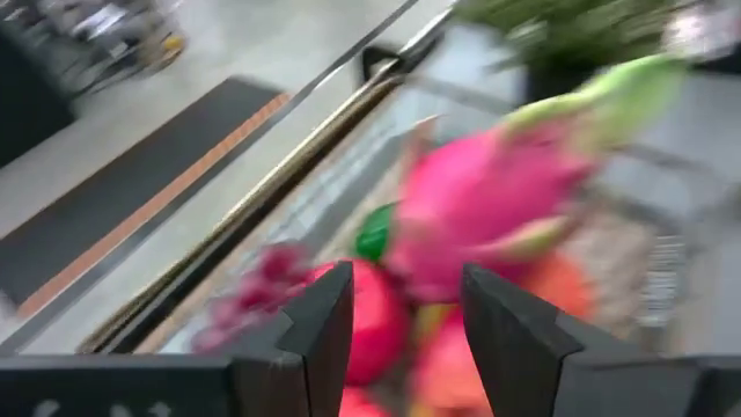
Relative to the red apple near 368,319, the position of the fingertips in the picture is higher.
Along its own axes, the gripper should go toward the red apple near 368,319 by 1.3 cm to the left and 7.8 cm down.
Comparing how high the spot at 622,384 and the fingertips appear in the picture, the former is lower.
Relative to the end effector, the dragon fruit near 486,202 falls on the right.
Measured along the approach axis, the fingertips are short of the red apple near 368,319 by 8.8 cm.
